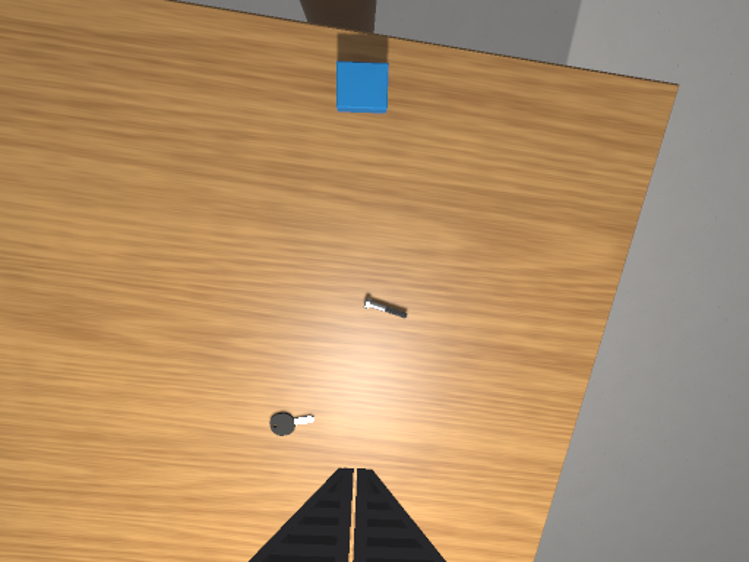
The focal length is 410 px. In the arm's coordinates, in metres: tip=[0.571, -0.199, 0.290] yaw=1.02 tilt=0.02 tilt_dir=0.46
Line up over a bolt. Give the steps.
Bolt: at (384, 308)
Where the gripper would land: (360, 271)
Offset right in the image ≈ 0.023 m
Offset up in the image ≈ -0.033 m
Image right, in the arm's axes = (cos(yaw), sin(yaw)) = (cos(1.02), sin(1.02)) = (0.523, 0.852)
Image up, in the arm's axes = (-sin(yaw), cos(yaw)) = (-0.852, 0.523)
Move = offset right * image right + offset up * image up = 0.023 * (0.523, 0.852) + (-0.033) * (-0.852, 0.523) = (0.040, 0.002) m
New position = tip + move = (0.571, -0.199) + (0.040, 0.002) = (0.611, -0.197) m
Distance to move = sqrt(0.040^2 + 0.002^2) = 0.040 m
Already lined up (within 0.02 m)? 0.040 >= 0.02, so no
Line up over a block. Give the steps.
Block: at (362, 87)
Where the gripper would land: (360, 271)
Offset right in the image ≈ -0.005 m
Offset up in the image ≈ 0.152 m
Image right, in the arm's axes = (cos(yaw), sin(yaw)) = (cos(1.02), sin(1.02)) = (0.523, 0.852)
Image up, in the arm's axes = (-sin(yaw), cos(yaw)) = (-0.852, 0.523)
Move = offset right * image right + offset up * image up = -0.005 * (0.523, 0.852) + 0.152 * (-0.852, 0.523) = (-0.132, 0.075) m
New position = tip + move = (0.571, -0.199) + (-0.132, 0.075) = (0.439, -0.124) m
Distance to move = sqrt((-0.132)^2 + 0.075^2) = 0.152 m
Already lined up (within 0.02 m)? 0.152 >= 0.02, so no
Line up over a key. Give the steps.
Key: at (287, 423)
Where the gripper would land: (360, 271)
Offset right in the image ≈ -0.067 m
Offset up in the image ≈ -0.162 m
Image right, in the arm's axes = (cos(yaw), sin(yaw)) = (cos(1.02), sin(1.02)) = (0.523, 0.852)
Image up, in the arm's axes = (-sin(yaw), cos(yaw)) = (-0.852, 0.523)
Move = offset right * image right + offset up * image up = -0.067 * (0.523, 0.852) + (-0.162) * (-0.852, 0.523) = (0.103, -0.142) m
New position = tip + move = (0.571, -0.199) + (0.103, -0.142) = (0.674, -0.341) m
Distance to move = sqrt(0.103^2 + (-0.142)^2) = 0.175 m
Already lined up (within 0.02 m)? 0.175 >= 0.02, so no
